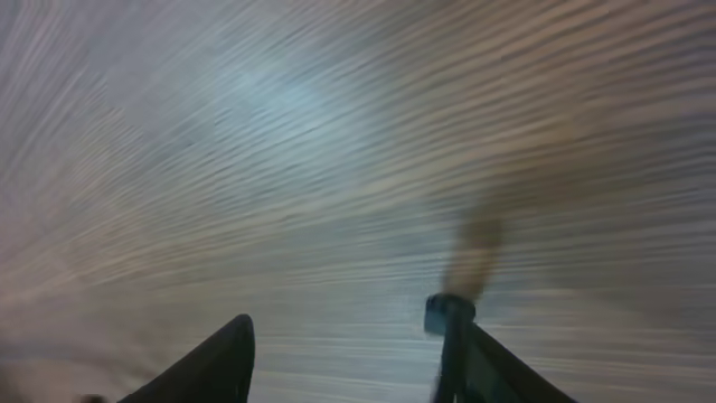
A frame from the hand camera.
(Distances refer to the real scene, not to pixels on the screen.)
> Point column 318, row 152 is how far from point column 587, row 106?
8.5 centimeters
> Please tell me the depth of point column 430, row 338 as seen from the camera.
14.5 centimeters
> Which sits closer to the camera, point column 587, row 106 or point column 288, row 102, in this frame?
point column 587, row 106
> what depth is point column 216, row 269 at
19.5 centimeters
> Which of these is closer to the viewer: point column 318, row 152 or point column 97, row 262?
point column 318, row 152
